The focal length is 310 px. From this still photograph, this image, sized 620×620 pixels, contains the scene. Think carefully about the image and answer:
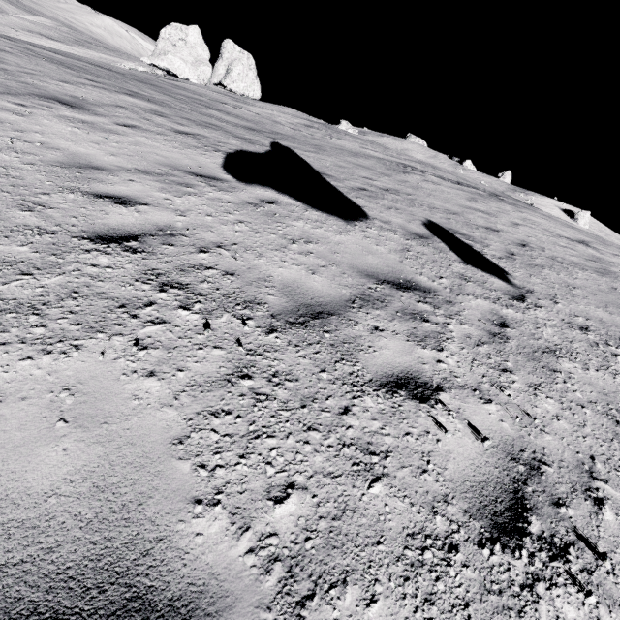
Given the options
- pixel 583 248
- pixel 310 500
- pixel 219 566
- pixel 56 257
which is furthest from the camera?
pixel 583 248

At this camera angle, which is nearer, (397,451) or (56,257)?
(397,451)

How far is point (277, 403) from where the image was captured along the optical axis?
219 centimetres

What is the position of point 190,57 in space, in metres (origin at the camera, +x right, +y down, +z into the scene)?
(-13.86, -29.23, 35.91)

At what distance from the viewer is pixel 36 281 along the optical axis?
2.47m

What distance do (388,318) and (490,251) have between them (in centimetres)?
496

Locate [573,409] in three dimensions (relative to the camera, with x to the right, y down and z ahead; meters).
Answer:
(2.63, 0.99, 3.10)

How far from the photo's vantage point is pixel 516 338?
399 cm

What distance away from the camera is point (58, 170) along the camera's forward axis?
4.13 meters

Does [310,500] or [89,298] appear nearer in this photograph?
[310,500]

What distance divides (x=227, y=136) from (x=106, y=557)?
10.1 m

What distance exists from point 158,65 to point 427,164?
111 ft

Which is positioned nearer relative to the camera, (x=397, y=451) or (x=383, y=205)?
(x=397, y=451)

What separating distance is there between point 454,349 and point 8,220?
15.4ft

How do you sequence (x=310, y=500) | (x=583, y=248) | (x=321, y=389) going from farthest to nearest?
1. (x=583, y=248)
2. (x=321, y=389)
3. (x=310, y=500)

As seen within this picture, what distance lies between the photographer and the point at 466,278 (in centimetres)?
521

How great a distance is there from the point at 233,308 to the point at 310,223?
2838 mm

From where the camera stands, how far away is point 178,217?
4043 millimetres

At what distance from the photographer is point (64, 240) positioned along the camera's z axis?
299 centimetres

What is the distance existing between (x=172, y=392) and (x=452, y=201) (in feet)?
38.4

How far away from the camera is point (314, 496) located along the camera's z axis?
69.3 inches

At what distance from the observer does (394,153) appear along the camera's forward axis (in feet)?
60.4

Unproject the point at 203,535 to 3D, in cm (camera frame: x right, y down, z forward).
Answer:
(-51, 108, 148)
